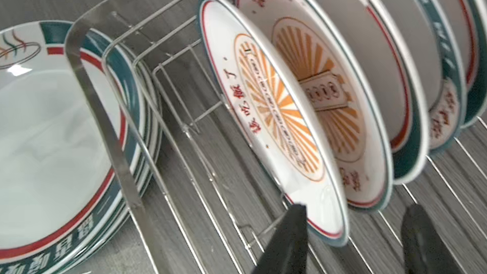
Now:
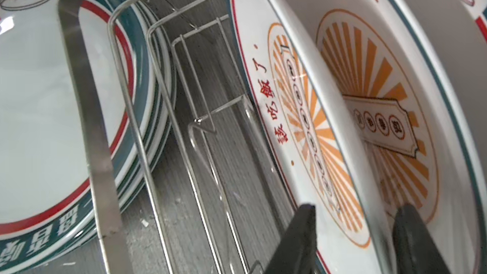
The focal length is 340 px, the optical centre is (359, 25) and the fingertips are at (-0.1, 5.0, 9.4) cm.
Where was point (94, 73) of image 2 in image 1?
[101, 98]
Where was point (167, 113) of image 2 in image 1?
[158, 123]
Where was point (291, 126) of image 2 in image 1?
[262, 115]
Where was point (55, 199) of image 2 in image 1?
[71, 214]
